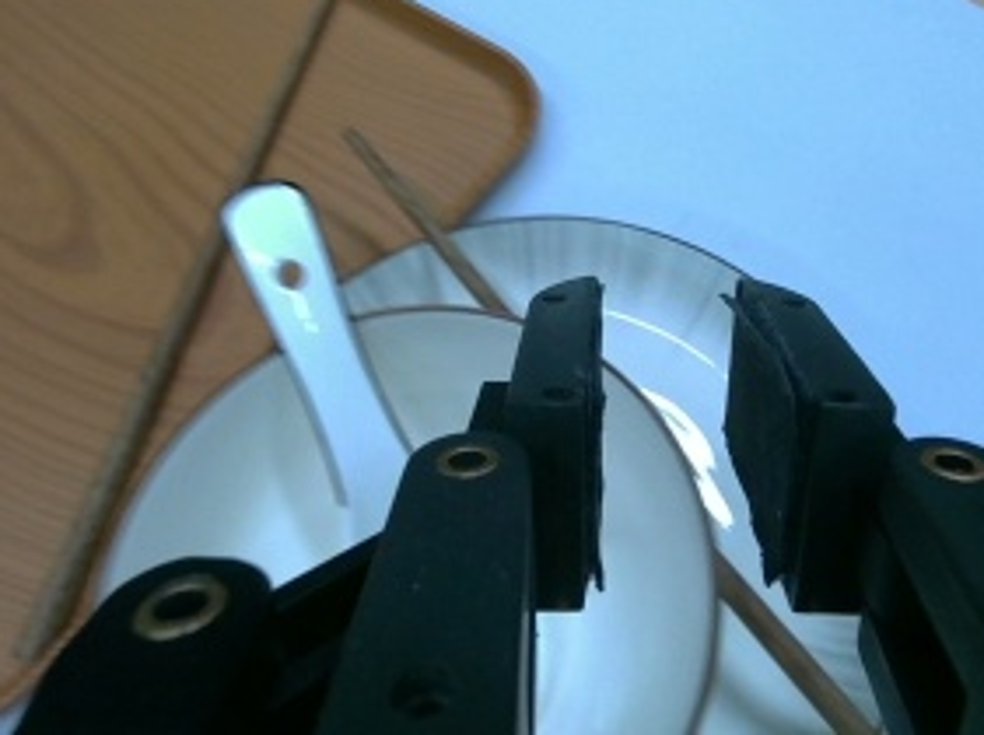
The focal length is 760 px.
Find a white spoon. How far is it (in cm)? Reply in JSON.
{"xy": [271, 222], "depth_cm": 15.6}
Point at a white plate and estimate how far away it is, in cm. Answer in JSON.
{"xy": [232, 498], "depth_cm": 15.5}
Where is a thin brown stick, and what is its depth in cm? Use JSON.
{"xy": [779, 642], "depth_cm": 19.8}
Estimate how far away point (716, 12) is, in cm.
31.5
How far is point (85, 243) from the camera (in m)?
0.248
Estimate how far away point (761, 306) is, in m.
0.096
